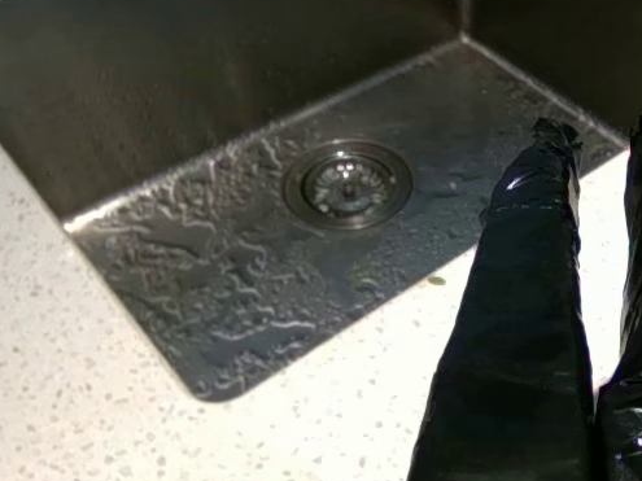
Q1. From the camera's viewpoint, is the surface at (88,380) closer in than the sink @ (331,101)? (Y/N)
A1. Y.

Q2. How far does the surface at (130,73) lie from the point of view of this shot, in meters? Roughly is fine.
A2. 0.72 meters.

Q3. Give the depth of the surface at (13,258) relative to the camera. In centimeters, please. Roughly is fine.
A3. 44 centimeters.

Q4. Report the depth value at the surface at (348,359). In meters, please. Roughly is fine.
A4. 0.37 meters.

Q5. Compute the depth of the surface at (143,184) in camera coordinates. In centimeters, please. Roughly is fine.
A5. 78 centimeters.

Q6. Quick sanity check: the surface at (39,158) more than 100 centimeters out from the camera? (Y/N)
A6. N.

